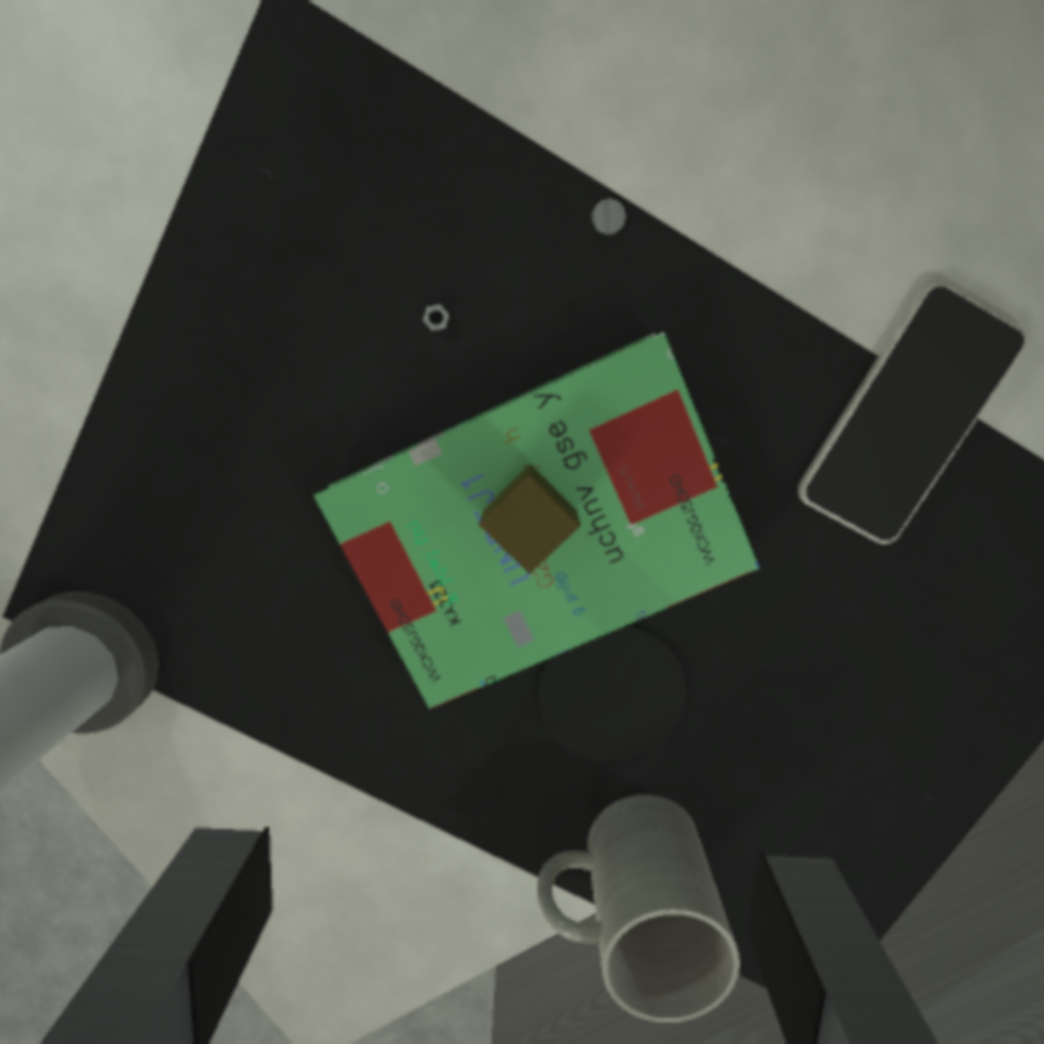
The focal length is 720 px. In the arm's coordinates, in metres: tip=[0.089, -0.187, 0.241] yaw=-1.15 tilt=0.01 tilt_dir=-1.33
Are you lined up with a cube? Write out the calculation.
Cube: at (529, 518)
Where the gripper would land: (525, 520)
Offset right in the image ≈ 0.003 m
Offset up in the image ≈ 0.001 m
Image right, in the arm's axes = (cos(yaw), sin(yaw)) = (cos(-1.15), sin(-1.15)) = (0.408, -0.913)
Image up, in the arm's axes = (-sin(yaw), cos(yaw)) = (0.913, 0.408)
Move = offset right × image right + offset up × image up = 0.003 × (0.408, -0.913) + 0.001 × (0.913, 0.408) = (0.002, -0.002) m
New position = tip + move = (0.089, -0.187) + (0.002, -0.002) = (0.091, -0.189) m
Length of the move = √(0.002² + (-0.002)²) = 0.003 m
Lined up (within 0.02 m)? 0.003 < 0.02, so yes
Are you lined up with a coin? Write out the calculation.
Coin: at (610, 216)
Where the gripper would land: (525, 520)
Offset right in the image ≈ 0.040 m
Offset up in the image ≈ 0.161 m
Image right, in the arm's axes = (cos(yaw), sin(yaw)) = (cos(-1.15), sin(-1.15)) = (0.408, -0.913)
Image up, in the arm's axes = (-sin(yaw), cos(yaw)) = (0.913, 0.408)
Move = offset right × image right + offset up × image up = 0.040 × (0.408, -0.913) + 0.161 × (0.913, 0.408) = (0.163, 0.029) m
New position = tip + move = (0.089, -0.187) + (0.163, 0.029) = (0.252, -0.158) m
Length of the move = √(0.163² + 0.029²) = 0.166 m
Lined up (within 0.02 m)? 0.166 ≥ 0.02, so no
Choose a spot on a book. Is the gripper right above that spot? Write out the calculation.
Book: at (599, 581)
Where the gripper would land: (525, 520)
Offset right in the image ≈ 0.045 m
Offset up in the image ≈ -0.043 m
Image right, in the arm's axes = (cos(yaw), sin(yaw)) = (cos(-1.15), sin(-1.15)) = (0.408, -0.913)
Image up, in the arm's axes = (-sin(yaw), cos(yaw)) = (0.913, 0.408)
Move = offset right × image right + offset up × image up = 0.045 × (0.408, -0.913) + (-0.043) × (0.913, 0.408) = (-0.021, -0.059) m
New position = tip + move = (0.089, -0.187) + (-0.021, -0.059) = (0.068, -0.246) m
Length of the move = √((-0.021)² + (-0.059)²) = 0.063 m
Lined up (within 0.02 m)? 0.063 ≥ 0.02, so no
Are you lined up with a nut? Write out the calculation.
Nut: at (429, 312)
Where the gripper would land: (525, 520)
Offset right in the image ≈ -0.060 m
Offset up in the image ≈ 0.104 m
Image right, in the arm's axes = (cos(yaw), sin(yaw)) = (cos(-1.15), sin(-1.15)) = (0.408, -0.913)
Image up, in the arm's axes = (-sin(yaw), cos(yaw)) = (0.913, 0.408)
Move = offset right × image right + offset up × image up = -0.060 × (0.408, -0.913) + 0.104 × (0.913, 0.408) = (0.070, 0.097) m
New position = tip + move = (0.089, -0.187) + (0.070, 0.097) = (0.159, -0.090) m
Length of the move = √(0.070² + 0.097²) = 0.120 m
Lined up (within 0.02 m)? 0.120 ≥ 0.02, so no
